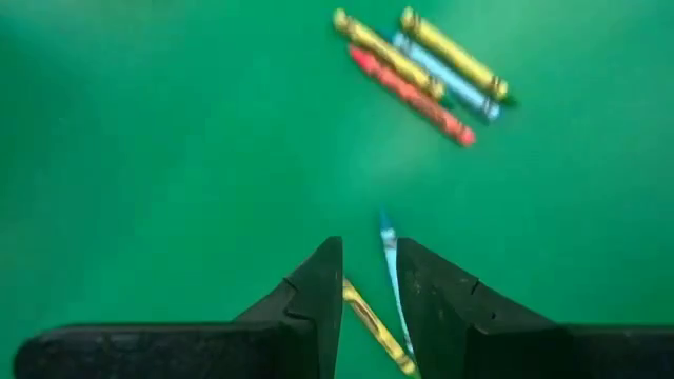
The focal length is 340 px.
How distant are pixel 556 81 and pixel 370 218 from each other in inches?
5.77

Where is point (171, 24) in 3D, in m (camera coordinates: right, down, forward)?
(-0.100, -0.099, 0.200)

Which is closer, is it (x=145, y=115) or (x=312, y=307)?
(x=312, y=307)

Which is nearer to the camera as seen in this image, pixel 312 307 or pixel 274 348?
pixel 274 348

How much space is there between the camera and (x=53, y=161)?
199 mm

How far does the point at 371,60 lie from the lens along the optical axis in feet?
0.66

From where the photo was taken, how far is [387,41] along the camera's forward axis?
0.20 m

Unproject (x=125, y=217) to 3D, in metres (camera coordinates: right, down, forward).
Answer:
(-0.128, 0.015, 0.203)

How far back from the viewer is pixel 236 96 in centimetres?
20.3

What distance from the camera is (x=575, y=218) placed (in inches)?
8.60

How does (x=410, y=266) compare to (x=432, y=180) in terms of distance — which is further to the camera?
(x=432, y=180)

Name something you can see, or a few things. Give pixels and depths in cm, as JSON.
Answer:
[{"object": "yellow crayon", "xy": [371, 322], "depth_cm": 20.7}]

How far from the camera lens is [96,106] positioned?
0.653ft

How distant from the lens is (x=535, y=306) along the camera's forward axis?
22.0 centimetres

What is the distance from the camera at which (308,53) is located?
205mm

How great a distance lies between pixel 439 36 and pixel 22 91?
0.25 metres

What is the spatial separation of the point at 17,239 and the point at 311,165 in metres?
0.18

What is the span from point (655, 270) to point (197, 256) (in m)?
0.29
